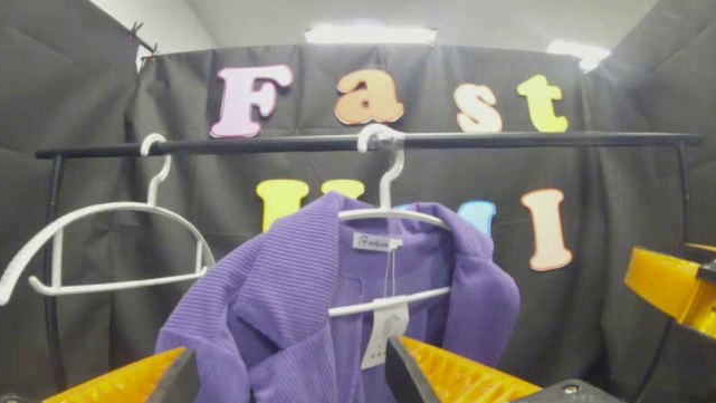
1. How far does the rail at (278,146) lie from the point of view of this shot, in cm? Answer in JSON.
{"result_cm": 37.5}
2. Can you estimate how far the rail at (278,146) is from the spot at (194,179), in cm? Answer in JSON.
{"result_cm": 83.7}
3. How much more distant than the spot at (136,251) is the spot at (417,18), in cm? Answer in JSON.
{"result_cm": 166.4}
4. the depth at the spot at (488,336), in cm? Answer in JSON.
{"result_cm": 35.0}
